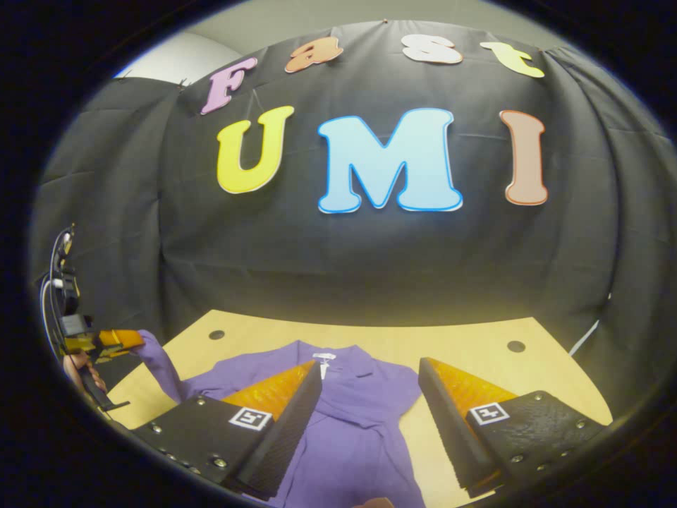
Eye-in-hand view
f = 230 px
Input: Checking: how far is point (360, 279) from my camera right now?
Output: 55.8 centimetres.
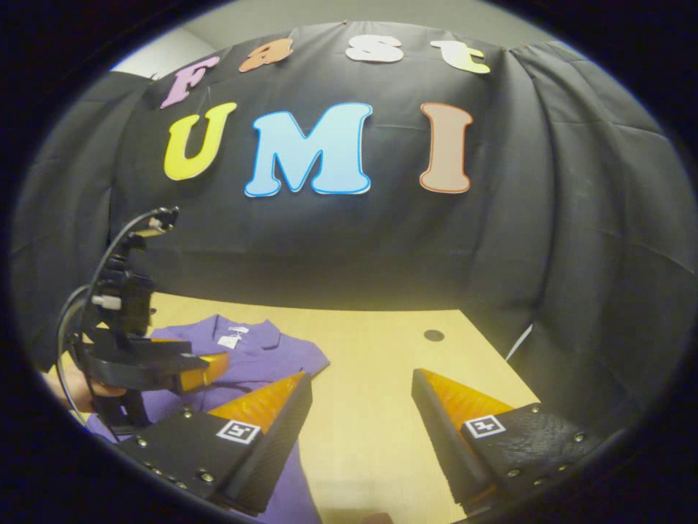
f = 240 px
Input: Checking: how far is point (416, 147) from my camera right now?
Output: 49.3 centimetres.
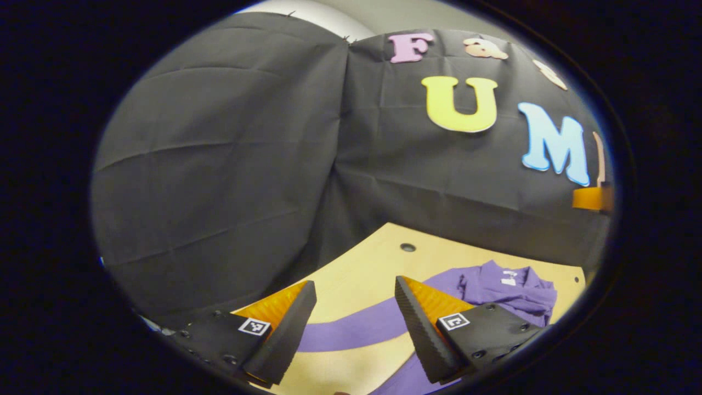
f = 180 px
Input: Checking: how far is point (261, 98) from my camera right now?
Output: 57.5 centimetres.
